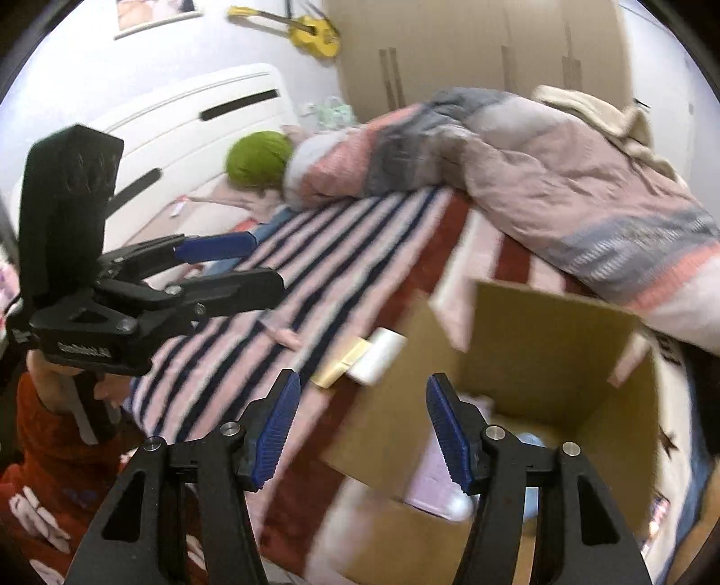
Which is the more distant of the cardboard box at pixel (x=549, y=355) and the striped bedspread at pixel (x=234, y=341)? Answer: The striped bedspread
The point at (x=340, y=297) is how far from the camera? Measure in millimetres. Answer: About 469 mm
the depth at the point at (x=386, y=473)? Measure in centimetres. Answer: About 16.7 cm
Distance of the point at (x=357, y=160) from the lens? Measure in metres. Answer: About 0.645 m
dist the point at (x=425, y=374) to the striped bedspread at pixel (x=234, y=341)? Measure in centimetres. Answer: About 36.3 cm
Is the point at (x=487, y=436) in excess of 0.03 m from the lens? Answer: Yes
